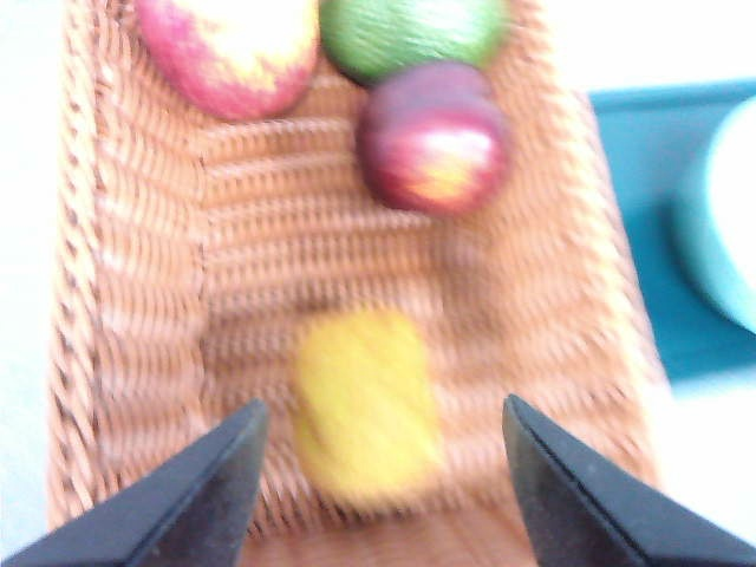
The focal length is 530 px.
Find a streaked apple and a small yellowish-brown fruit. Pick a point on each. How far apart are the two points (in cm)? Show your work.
Streaked apple: at (230, 53), depth: about 20.4 cm
Small yellowish-brown fruit: at (364, 408), depth: about 17.9 cm
Gap in the image plane: about 13.8 cm
Depth gap = 20.4 - 17.9 = 2.5 cm
Straight-line distance = sqrt(gap in the image plane^2 + depth gap^2) = sqrt(13.8^2 + 2.5^2) = 14.0 cm
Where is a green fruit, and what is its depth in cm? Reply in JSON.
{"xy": [408, 30], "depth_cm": 22.2}
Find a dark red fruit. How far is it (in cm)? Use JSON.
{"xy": [434, 137], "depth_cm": 20.3}
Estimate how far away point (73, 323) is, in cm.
17.7
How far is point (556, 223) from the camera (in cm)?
21.1
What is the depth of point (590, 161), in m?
0.21
